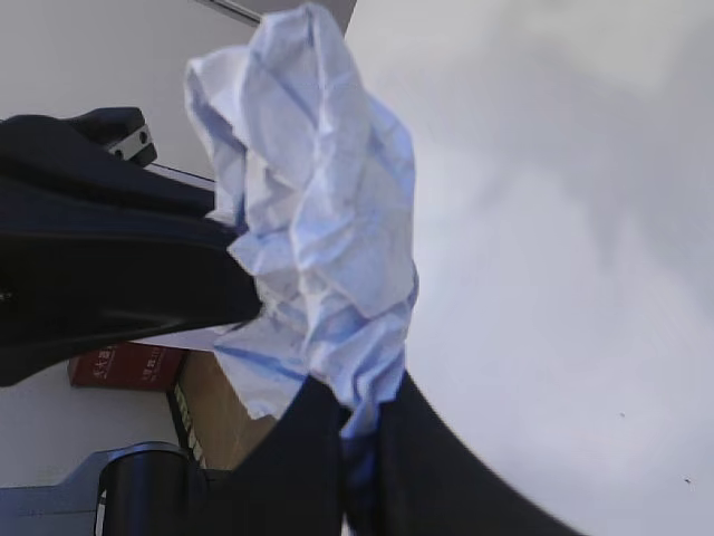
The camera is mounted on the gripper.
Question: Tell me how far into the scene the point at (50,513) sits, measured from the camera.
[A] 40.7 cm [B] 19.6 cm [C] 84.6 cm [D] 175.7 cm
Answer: A

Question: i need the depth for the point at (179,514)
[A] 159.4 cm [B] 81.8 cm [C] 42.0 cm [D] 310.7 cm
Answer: C

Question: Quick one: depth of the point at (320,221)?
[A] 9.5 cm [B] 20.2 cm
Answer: A

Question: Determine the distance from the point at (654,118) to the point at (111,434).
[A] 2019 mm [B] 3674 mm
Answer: B

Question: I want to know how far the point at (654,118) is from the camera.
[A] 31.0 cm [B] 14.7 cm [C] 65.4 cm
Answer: A

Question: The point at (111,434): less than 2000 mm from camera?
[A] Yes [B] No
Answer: B

